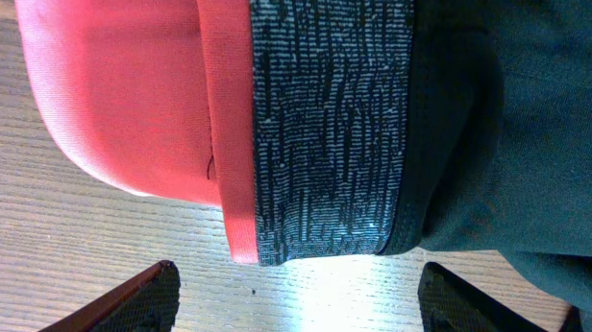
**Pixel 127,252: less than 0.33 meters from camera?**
yes

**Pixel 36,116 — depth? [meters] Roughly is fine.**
roughly 0.12 meters

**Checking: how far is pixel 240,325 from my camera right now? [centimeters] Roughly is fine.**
roughly 18 centimeters

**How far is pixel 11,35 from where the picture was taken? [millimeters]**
roughly 111 millimeters

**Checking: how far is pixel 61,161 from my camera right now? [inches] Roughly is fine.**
roughly 5 inches

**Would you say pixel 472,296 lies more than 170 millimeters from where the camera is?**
no

